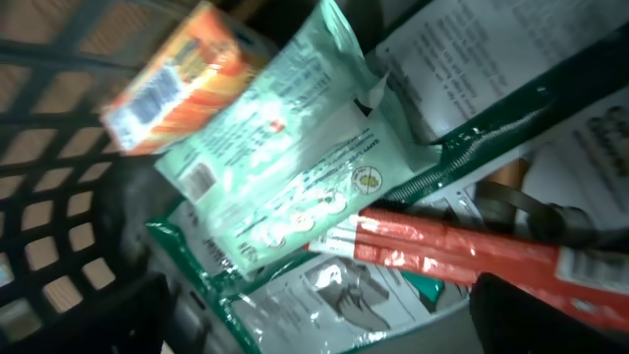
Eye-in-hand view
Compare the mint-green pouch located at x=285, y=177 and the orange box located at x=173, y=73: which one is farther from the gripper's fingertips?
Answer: orange box
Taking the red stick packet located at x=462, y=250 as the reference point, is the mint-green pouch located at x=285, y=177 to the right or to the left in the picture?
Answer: left
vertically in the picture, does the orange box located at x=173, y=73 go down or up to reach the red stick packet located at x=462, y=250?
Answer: down
